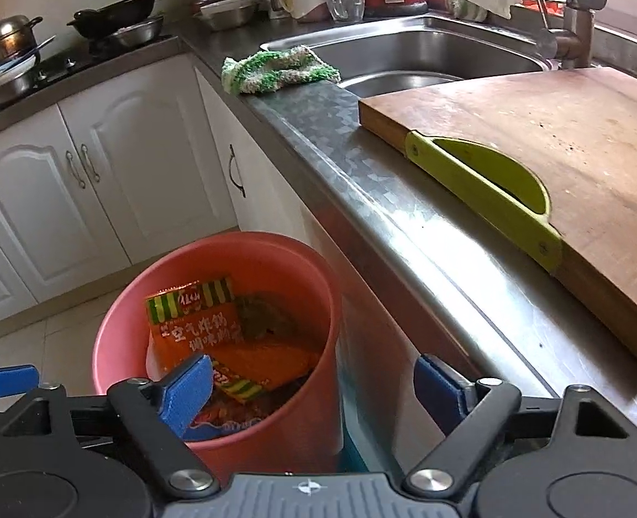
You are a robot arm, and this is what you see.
Question: From the camera's point of view, which is nearer: the surface at (512, 13) or the surface at (532, 126)? Tell me briefly.
Answer: Looks like the surface at (532, 126).

Question: I want to know how far the surface at (488, 235) is from the camera. Tell me briefly.
Answer: Somewhere near 20.1 centimeters.

Question: Is the surface at (351, 137) in excess of 18 centimeters from the lens? Answer yes or no.
Answer: Yes

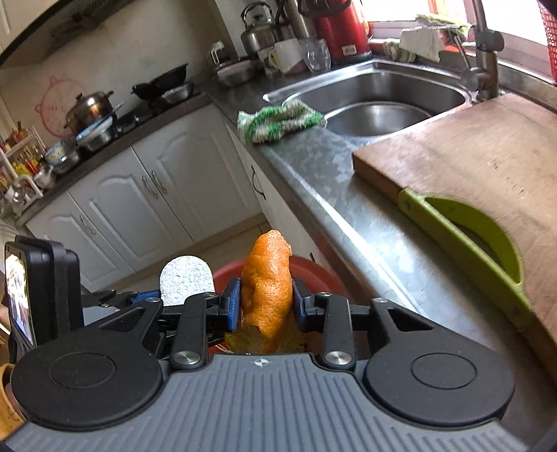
Question: From the camera's point of view, which is nearer: the surface at (464, 140) or the surface at (73, 145)? Tell me briefly.
Answer: Looks like the surface at (464, 140).

Question: I want to know how far the surface at (244, 222) is from the camera. Tell me briefly.
Answer: Somewhere near 132.2 centimeters.

Question: Is the surface at (417, 299) in excess of 20 centimeters from the lens? Answer yes or no.
Answer: No

